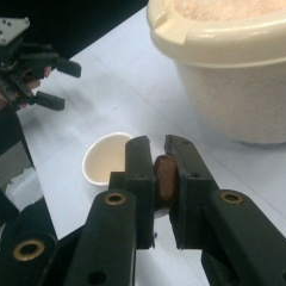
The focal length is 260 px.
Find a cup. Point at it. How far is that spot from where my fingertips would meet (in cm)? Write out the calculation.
Where the fingertips would meet: at (154, 157), depth ≈ 11.2 cm
Cup: at (104, 159), depth ≈ 28.8 cm
Forward = object depth − fingertip depth = 28.8 − 11.2 = 17.6 cm
Right of the fingertips ≈ -4.2 cm
Down from the fingertips ≈ 1.2 cm
Distance = √(forward² + right² + down²) = √(17.6² + (-4.2)² + 1.2²) = 18.1 cm
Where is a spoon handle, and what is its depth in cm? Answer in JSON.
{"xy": [164, 176], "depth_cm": 8.9}
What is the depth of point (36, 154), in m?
0.424
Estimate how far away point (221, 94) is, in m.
0.221
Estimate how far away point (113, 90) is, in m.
0.448
